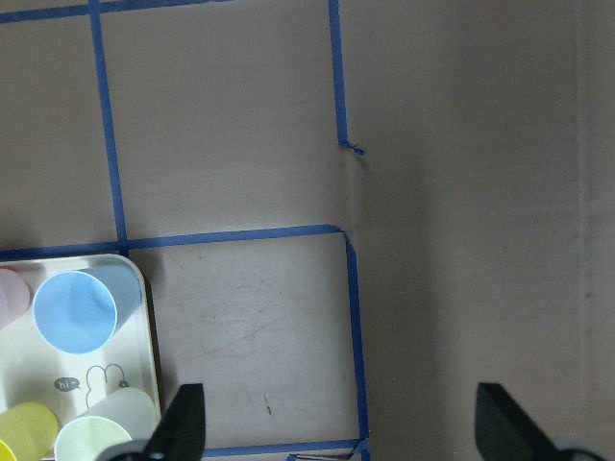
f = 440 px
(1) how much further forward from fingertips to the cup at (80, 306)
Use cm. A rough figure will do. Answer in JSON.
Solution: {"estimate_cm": 27}
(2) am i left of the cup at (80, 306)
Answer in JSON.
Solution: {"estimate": false}
